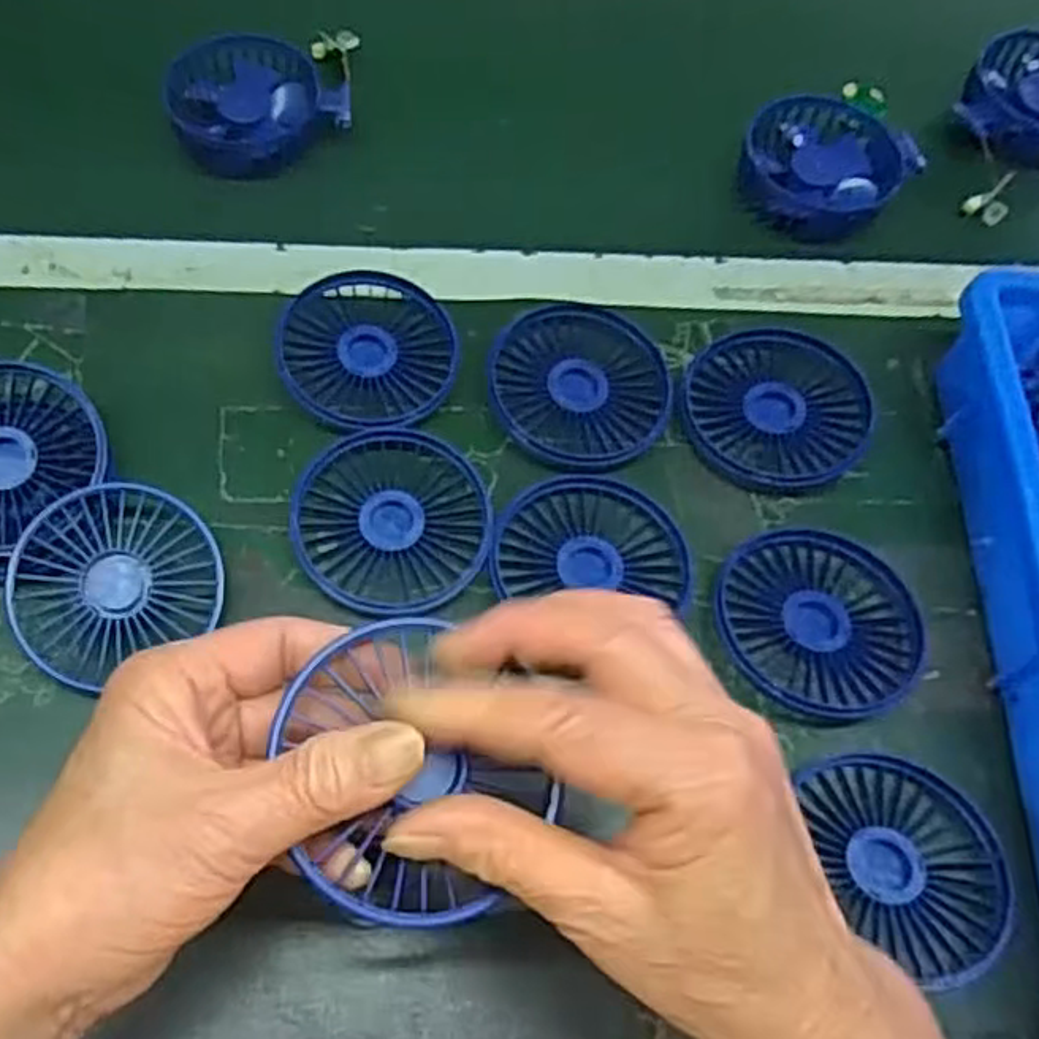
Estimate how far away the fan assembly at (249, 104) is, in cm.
58.1
